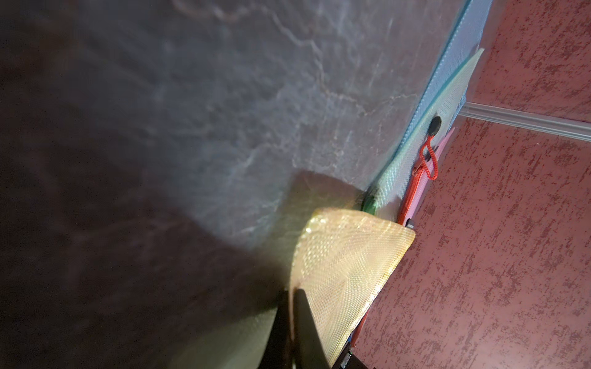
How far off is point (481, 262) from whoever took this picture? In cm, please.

65cm

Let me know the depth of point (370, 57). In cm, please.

7cm

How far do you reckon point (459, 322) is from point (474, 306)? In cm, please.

7cm

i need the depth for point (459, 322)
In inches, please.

26in

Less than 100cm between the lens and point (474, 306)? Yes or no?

yes

